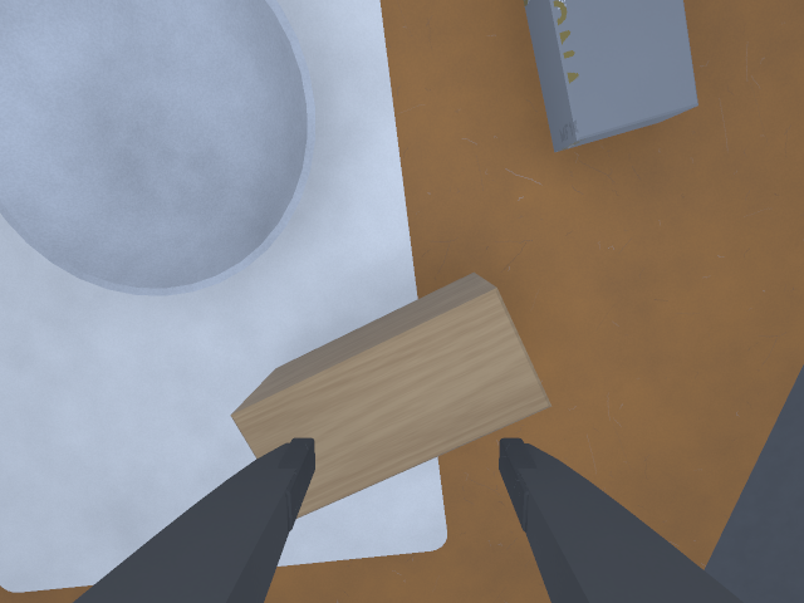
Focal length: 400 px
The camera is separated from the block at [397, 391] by 136mm.
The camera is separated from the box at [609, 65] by 141mm.
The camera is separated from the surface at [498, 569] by 206mm.
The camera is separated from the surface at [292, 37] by 141mm.
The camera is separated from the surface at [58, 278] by 183mm.
